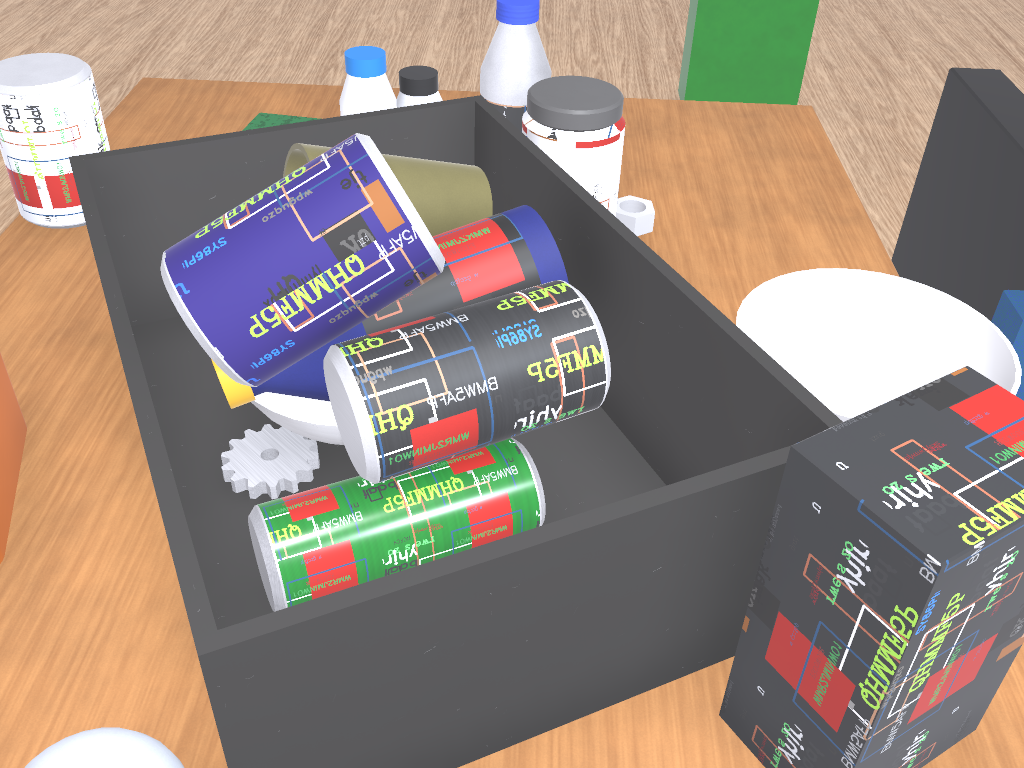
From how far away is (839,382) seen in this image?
616 millimetres

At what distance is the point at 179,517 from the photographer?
1.150ft

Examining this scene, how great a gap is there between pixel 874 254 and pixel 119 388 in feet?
1.781

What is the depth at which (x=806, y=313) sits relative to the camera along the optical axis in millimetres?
645

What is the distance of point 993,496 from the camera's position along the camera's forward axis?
317 mm

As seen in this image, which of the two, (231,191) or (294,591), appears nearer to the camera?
(294,591)

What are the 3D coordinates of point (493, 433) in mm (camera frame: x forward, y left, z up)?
(451, 8, -23)

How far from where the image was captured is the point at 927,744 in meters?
0.398

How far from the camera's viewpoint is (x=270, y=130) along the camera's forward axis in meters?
0.610

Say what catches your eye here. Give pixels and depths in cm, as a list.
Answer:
- box [887,584]: 31.5 cm
- bowl [871,336]: 64.2 cm

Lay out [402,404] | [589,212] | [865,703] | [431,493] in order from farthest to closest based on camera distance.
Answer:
[589,212] > [431,493] > [402,404] > [865,703]

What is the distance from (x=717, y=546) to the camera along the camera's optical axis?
39.6cm

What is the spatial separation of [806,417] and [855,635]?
0.104m

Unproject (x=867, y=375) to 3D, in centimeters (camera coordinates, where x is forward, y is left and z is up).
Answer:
(62.3, -22.3, 0.5)

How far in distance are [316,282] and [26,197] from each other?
41.9 cm

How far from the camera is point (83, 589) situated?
18.74 inches

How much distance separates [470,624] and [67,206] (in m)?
0.538

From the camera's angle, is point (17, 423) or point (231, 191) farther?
point (231, 191)
